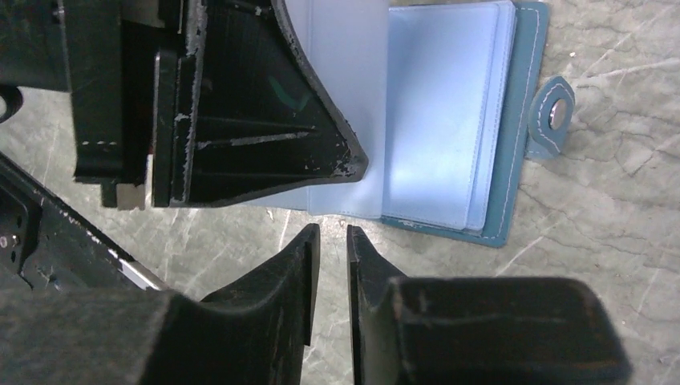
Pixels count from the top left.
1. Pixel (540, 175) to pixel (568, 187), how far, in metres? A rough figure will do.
about 0.01 metres
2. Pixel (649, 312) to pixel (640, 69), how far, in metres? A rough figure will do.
about 0.10 metres
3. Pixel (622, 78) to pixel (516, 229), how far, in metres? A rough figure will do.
about 0.07 metres
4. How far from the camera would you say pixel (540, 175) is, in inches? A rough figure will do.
about 6 inches
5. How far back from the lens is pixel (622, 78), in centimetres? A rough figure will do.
about 14 centimetres
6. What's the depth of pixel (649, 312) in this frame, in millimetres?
about 139 millimetres
